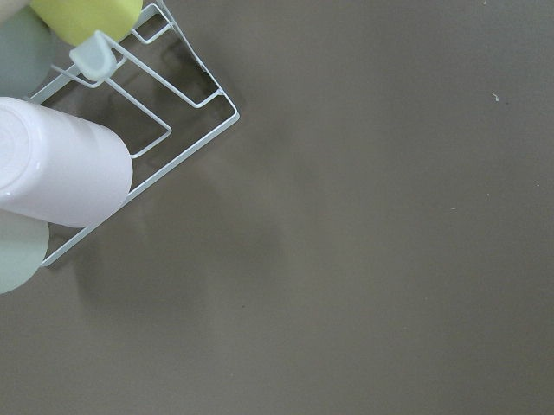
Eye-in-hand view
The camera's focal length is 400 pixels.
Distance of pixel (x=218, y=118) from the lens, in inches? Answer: 14
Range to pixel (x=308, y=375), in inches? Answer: 14
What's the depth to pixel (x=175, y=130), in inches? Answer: 14
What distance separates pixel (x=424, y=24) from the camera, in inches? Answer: 14
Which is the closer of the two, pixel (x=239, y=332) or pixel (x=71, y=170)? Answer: pixel (x=71, y=170)
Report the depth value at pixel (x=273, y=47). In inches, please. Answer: 15
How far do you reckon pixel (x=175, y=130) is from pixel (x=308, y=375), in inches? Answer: 10
